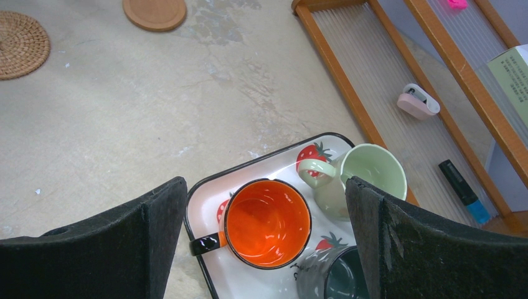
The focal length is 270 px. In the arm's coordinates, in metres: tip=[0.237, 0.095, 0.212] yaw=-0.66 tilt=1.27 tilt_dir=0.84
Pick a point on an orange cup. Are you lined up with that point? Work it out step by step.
Orange cup: pixel (268, 223)
Where the gripper would land, going straight down: (227, 222)
Gap right in the image ≈ 0.051 m
Gap up in the image ≈ 0.000 m
Image right, in the arm's axes = (cos(yaw), sin(yaw)) = (cos(-0.66), sin(-0.66)) = (0.790, -0.613)
Image up, in the arm's axes = (-sin(yaw), cos(yaw)) = (0.613, 0.790)
Move = gap right × image right + gap up × image up = 0.051 × (0.790, -0.613) + 0.000 × (0.613, 0.790) = (0.040, -0.031) m
Goal = tip + move = (0.237, 0.095) + (0.040, -0.031) = (0.277, 0.064) m
Length of the move = √(0.040² + (-0.031)²) = 0.051 m
Lined up (within 0.02 m)? 0.051 ≥ 0.02, so no
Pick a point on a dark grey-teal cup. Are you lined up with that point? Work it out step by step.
Dark grey-teal cup: pixel (339, 277)
Where the gripper would land, going straight down: (227, 222)
Gap right in the image ≈ 0.149 m
Gap up in the image ≈ -0.064 m
Image right, in the arm's axes = (cos(yaw), sin(yaw)) = (cos(-0.66), sin(-0.66)) = (0.790, -0.613)
Image up, in the arm's axes = (-sin(yaw), cos(yaw)) = (0.613, 0.790)
Move = gap right × image right + gap up × image up = 0.149 × (0.790, -0.613) + (-0.064) × (0.613, 0.790) = (0.078, -0.142) m
Goal = tip + move = (0.237, 0.095) + (0.078, -0.142) = (0.315, -0.047) m
Length of the move = √(0.078² + (-0.142)²) = 0.162 m
Lined up (within 0.02 m)? 0.162 ≥ 0.02, so no
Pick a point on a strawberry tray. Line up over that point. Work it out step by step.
Strawberry tray: pixel (261, 160)
Where the gripper would land, going straight down: (227, 222)
Gap right in the image ≈ 0.041 m
Gap up in the image ≈ 0.082 m
Image right, in the arm's axes = (cos(yaw), sin(yaw)) = (cos(-0.66), sin(-0.66)) = (0.790, -0.613)
Image up, in the arm's axes = (-sin(yaw), cos(yaw)) = (0.613, 0.790)
Move = gap right × image right + gap up × image up = 0.041 × (0.790, -0.613) + 0.082 × (0.613, 0.790) = (0.083, 0.040) m
Goal = tip + move = (0.237, 0.095) + (0.083, 0.040) = (0.320, 0.135) m
Length of the move = √(0.083² + 0.040²) = 0.092 m
Lined up before moving (within 0.02 m)? 0.092 ≥ 0.02, so no
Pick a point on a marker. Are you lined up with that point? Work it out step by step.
Marker: pixel (461, 190)
Where the gripper would land, going straight down: (227, 222)
Gap right in the image ≈ 0.356 m
Gap up in the image ≈ 0.058 m
Image right, in the arm's axes = (cos(yaw), sin(yaw)) = (cos(-0.66), sin(-0.66)) = (0.790, -0.613)
Image up, in the arm's axes = (-sin(yaw), cos(yaw)) = (0.613, 0.790)
Move = gap right × image right + gap up × image up = 0.356 × (0.790, -0.613) + 0.058 × (0.613, 0.790) = (0.317, -0.172) m
Goal = tip + move = (0.237, 0.095) + (0.317, -0.172) = (0.554, -0.077) m
Length of the move = √(0.317² + (-0.172)²) = 0.361 m
Lined up (within 0.02 m)? 0.361 ≥ 0.02, so no
